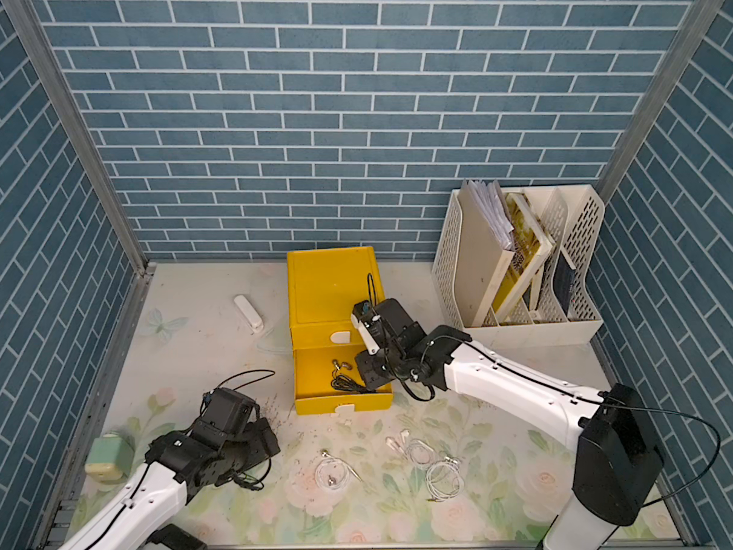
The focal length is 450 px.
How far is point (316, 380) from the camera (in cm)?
90.3
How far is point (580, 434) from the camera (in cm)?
45.6
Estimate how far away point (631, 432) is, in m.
0.50
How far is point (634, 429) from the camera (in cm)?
47.4
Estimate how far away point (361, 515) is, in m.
0.82
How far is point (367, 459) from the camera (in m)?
0.89
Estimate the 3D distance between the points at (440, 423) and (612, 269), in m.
0.57
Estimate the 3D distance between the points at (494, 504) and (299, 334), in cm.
48.6
